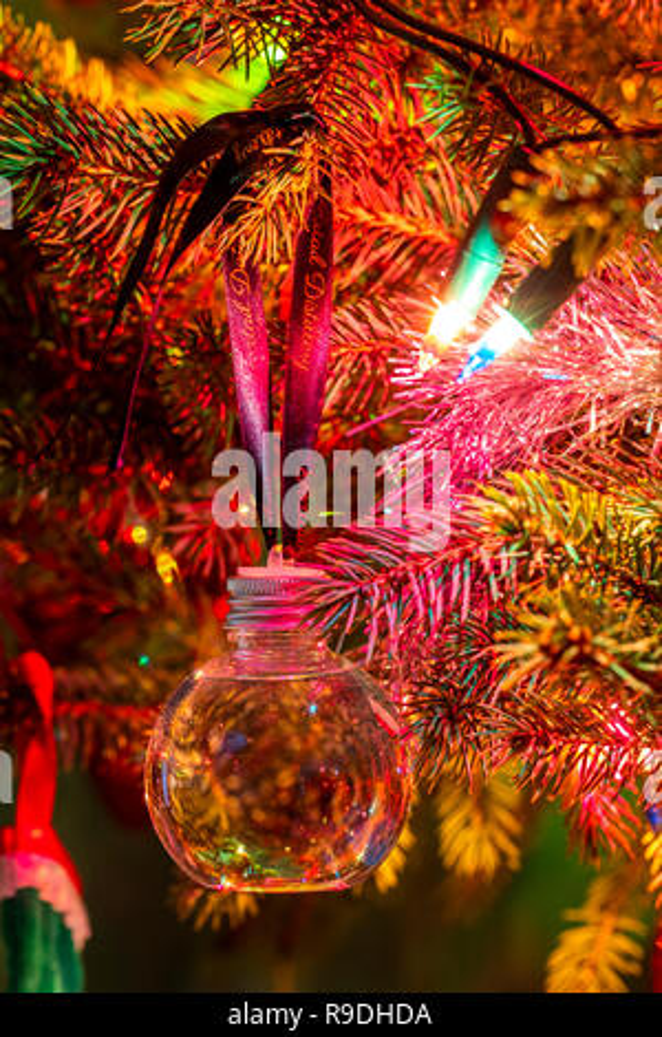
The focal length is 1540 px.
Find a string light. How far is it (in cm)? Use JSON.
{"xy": [479, 257], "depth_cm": 40.4}
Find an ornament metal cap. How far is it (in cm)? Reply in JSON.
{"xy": [270, 594], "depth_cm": 42.2}
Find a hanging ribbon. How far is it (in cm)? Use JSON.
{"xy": [299, 354], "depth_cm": 43.2}
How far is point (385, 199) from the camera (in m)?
0.509
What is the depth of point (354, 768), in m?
0.413
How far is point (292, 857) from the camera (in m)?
0.408
